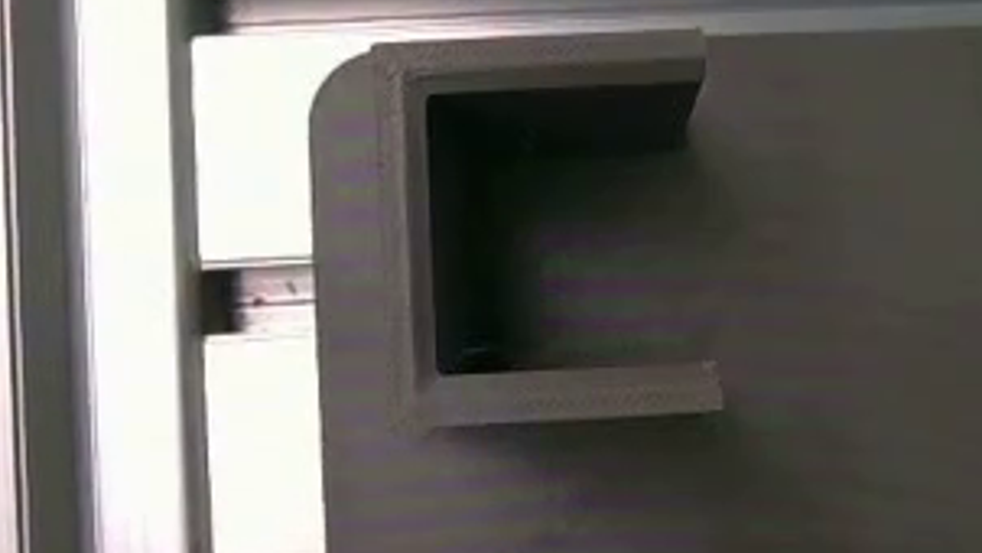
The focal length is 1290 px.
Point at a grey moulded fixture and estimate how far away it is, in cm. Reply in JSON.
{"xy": [508, 134], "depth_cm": 15.2}
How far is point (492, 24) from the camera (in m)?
0.176
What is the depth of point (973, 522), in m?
0.167
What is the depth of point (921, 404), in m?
0.167
